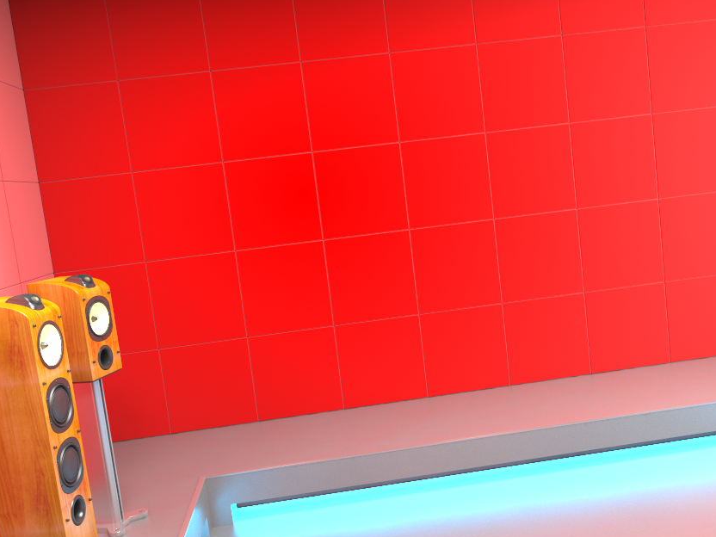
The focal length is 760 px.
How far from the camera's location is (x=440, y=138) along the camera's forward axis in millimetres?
4357

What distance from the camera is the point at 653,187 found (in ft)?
14.7

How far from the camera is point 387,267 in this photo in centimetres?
441

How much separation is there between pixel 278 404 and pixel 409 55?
6.99ft

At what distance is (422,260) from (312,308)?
0.69 metres

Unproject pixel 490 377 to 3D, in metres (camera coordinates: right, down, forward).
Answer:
(0.79, 0.65, 4.51)

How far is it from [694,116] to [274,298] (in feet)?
8.80

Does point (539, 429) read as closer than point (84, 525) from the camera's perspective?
No

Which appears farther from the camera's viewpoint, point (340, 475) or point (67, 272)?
point (67, 272)

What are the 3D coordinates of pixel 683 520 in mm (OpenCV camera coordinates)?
(1354, 1047, 3126)

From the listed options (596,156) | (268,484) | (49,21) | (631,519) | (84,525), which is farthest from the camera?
(596,156)

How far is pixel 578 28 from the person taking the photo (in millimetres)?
4349

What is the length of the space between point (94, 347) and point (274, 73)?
1.94 m

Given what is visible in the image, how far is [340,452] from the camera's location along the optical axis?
148 inches

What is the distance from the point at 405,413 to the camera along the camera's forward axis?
424cm

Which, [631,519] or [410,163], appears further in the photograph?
[410,163]

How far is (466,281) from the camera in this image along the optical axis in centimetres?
445

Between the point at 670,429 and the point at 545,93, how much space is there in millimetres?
1976

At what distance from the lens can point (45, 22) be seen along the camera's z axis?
415 cm

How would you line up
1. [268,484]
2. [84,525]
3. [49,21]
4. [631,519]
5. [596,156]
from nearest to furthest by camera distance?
[84,525] < [631,519] < [268,484] < [49,21] < [596,156]

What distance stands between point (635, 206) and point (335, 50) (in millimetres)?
1976

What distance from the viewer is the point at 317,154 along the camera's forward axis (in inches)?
170

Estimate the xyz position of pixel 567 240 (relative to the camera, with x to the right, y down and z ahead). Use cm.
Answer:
(124, -16, 447)
